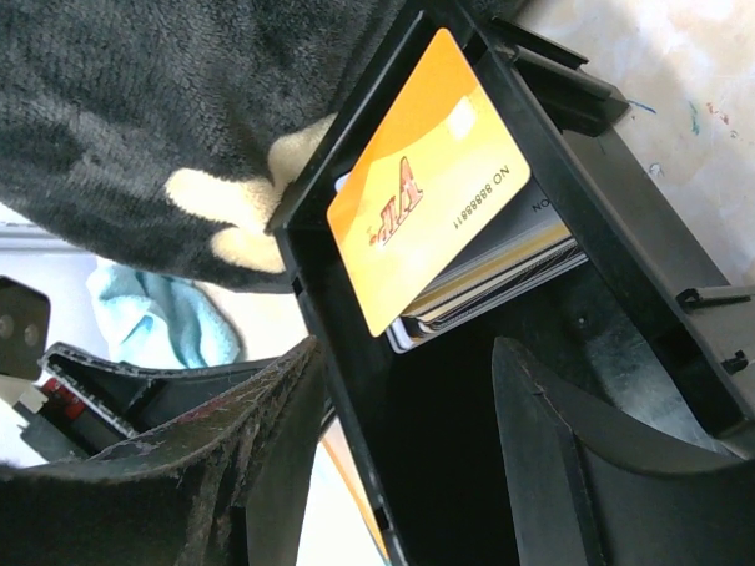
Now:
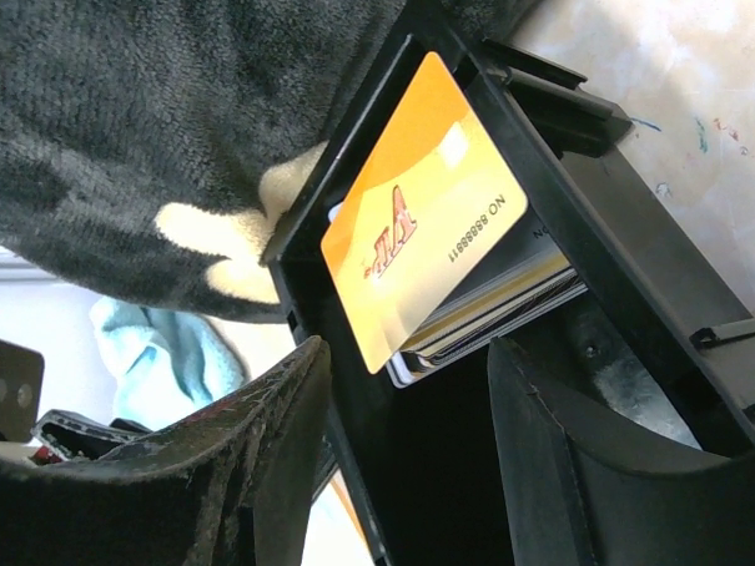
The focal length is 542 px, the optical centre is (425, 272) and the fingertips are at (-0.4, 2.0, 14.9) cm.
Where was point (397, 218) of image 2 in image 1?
[403, 188]
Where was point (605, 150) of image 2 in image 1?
[603, 130]
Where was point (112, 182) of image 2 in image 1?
[127, 146]
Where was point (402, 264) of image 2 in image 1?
[407, 232]
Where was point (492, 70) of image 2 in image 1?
[500, 47]
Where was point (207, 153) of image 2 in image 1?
[222, 120]
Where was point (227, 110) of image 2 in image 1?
[243, 78]
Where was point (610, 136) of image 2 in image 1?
[608, 117]
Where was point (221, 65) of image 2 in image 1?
[240, 34]
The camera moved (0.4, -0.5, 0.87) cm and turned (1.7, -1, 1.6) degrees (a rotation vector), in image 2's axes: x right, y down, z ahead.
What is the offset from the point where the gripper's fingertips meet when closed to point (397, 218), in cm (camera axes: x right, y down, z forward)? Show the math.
Same point in image 1: (403, 188)
Lens distortion: small, but there's too little parallax to triangulate reliably
Depth ~ 15.8 cm
Right of the camera = (x - centre x) * depth / focal length = (397 - 425) * 15.8 / 542 = -0.8 cm
Down from the camera = (y - centre y) * depth / focal length = (218 - 272) * 15.8 / 542 = -1.6 cm
Offset = (right, down, depth) - fingertips = (-0.8, -1.6, 15.8) - (-0.4, 2.0, 14.9) = (-0.4, -3.6, 0.9) cm
Between the fingers? no
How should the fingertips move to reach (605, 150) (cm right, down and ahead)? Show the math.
Same point in image 1: (603, 130)
Lens distortion: small
Without the rotation = (603, 130) rotated by (-1.7, 1, -1.6) degrees = (608, 141)
Parallax in y = 141 - 150 = -9 px, too small to triangulate
Depth ~ 17.8 cm
Right of the camera = (x - centre x) * depth / focal length = (605 - 425) * 17.8 / 542 = 5.9 cm
Down from the camera = (y - centre y) * depth / focal length = (150 - 272) * 17.8 / 542 = -4.0 cm
Offset = (right, down, depth) - fingertips = (5.9, -4.0, 17.8) - (-0.4, 2.0, 14.9) = (6.3, -6.0, 2.9) cm
Between the fingers? no
